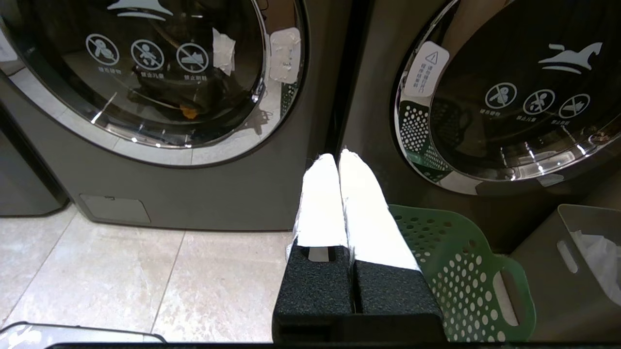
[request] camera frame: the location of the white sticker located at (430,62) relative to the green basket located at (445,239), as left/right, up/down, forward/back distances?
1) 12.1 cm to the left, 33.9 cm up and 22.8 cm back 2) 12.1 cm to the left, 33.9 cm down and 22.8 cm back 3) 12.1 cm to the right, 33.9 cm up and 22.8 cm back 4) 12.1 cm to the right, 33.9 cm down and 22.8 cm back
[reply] 1
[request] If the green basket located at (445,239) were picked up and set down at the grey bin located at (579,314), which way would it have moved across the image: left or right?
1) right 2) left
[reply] 1
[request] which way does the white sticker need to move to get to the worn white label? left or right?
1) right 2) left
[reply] 2
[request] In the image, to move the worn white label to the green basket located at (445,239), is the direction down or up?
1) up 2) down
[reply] 2
